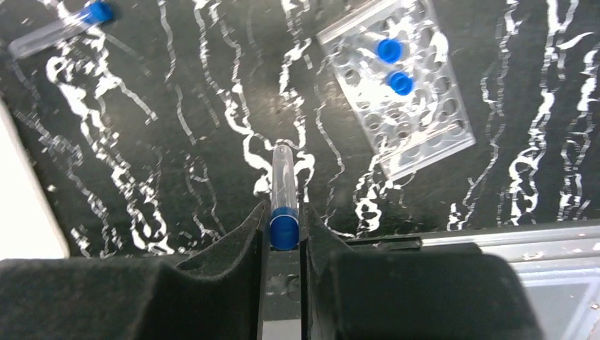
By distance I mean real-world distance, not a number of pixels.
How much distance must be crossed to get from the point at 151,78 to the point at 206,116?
5.3cm

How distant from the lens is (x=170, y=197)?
31.2 cm

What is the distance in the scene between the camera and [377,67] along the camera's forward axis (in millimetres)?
250

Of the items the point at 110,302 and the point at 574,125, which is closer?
the point at 110,302

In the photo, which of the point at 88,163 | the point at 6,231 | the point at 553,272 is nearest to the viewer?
the point at 88,163

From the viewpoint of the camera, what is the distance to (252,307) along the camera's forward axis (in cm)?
8.5

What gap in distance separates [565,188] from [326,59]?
28.2 cm

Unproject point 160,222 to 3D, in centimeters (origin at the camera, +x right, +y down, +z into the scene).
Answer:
(-15.0, 5.2, 32.7)

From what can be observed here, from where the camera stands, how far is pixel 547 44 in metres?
0.247

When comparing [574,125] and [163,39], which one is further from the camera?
[574,125]

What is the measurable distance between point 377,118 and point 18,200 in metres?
0.358

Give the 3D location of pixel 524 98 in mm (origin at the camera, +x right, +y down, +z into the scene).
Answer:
(198, -66, 268)

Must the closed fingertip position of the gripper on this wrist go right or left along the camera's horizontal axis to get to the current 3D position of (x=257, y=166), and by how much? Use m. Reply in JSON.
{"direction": "left", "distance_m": 0.034}

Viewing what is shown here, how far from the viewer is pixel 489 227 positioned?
33.7 cm

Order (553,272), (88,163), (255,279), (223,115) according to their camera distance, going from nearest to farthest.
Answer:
(255,279)
(223,115)
(88,163)
(553,272)

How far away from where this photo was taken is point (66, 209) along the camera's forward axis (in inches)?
12.49

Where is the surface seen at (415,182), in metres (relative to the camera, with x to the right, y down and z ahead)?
(0.116, 0.009, 0.308)

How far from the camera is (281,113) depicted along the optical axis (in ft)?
0.892

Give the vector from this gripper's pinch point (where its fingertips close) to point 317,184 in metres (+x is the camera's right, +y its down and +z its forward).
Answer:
(0.025, -0.006, 0.158)

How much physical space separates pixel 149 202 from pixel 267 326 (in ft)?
0.761

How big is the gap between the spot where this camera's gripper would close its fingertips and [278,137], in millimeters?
143

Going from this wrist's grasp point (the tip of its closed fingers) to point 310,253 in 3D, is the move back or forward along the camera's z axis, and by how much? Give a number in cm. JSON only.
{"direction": "back", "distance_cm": 6.5}

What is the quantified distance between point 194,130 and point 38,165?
0.526 ft

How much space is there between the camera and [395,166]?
298 millimetres

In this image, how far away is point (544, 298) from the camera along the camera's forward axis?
0.392m

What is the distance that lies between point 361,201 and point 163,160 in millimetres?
200

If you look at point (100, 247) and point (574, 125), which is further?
point (100, 247)
